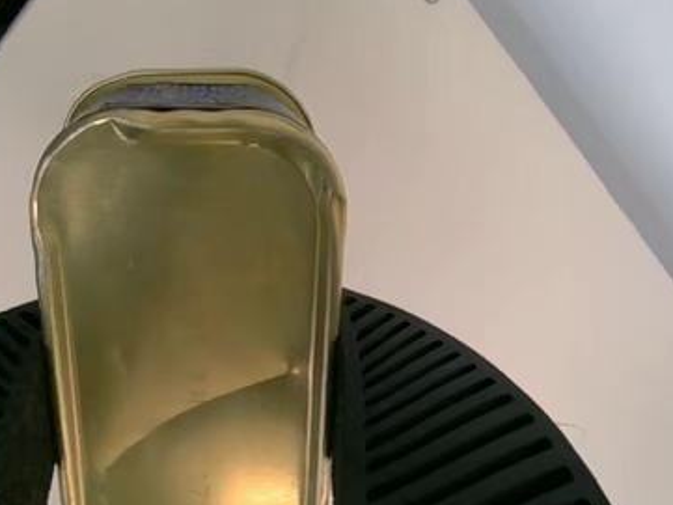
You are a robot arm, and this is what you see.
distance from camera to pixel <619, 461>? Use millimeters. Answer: Approximately 590mm.
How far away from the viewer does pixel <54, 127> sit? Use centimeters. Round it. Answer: Roughly 31cm.
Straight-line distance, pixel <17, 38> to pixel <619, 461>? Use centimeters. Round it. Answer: It's about 53cm.
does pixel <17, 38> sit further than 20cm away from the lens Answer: Yes
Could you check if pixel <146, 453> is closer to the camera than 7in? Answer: Yes
